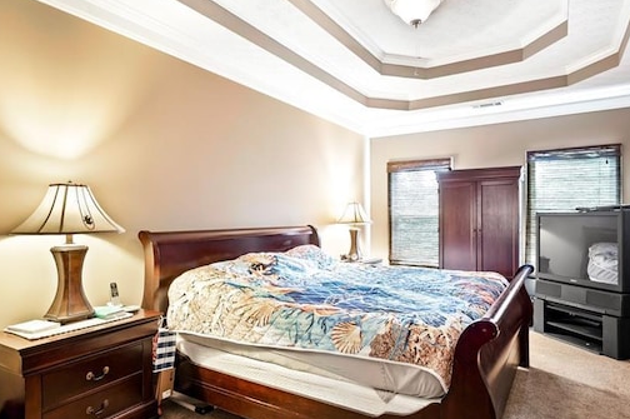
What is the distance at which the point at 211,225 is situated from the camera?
129 inches

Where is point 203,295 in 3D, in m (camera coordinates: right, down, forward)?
(-0.72, 0.57, 2.49)

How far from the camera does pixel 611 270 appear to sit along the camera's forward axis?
321cm

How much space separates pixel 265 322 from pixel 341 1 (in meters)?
2.46

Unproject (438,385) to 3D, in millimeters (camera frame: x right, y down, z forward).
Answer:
(533, 760, 1522)

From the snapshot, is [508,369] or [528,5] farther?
[528,5]

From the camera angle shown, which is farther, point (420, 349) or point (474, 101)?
point (474, 101)

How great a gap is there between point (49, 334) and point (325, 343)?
135 cm

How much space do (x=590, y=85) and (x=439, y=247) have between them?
2.47 meters

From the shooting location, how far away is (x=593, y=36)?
118 inches

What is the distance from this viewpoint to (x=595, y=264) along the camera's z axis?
3343 mm

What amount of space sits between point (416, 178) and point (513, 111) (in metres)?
1.52

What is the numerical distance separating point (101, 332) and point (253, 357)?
2.64 ft

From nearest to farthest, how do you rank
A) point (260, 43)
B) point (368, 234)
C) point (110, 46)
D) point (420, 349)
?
point (420, 349), point (110, 46), point (260, 43), point (368, 234)

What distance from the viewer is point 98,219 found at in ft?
7.26

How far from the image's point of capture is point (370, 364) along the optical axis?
171 centimetres

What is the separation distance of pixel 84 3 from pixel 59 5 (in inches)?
5.5

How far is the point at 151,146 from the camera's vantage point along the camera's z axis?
288 centimetres

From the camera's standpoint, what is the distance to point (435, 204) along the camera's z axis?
16.9 ft

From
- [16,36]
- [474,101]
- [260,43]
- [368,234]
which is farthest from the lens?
[368,234]

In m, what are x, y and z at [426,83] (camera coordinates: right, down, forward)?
(1.30, -1.44, 4.18)

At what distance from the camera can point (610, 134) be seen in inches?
156

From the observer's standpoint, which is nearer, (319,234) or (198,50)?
(198,50)
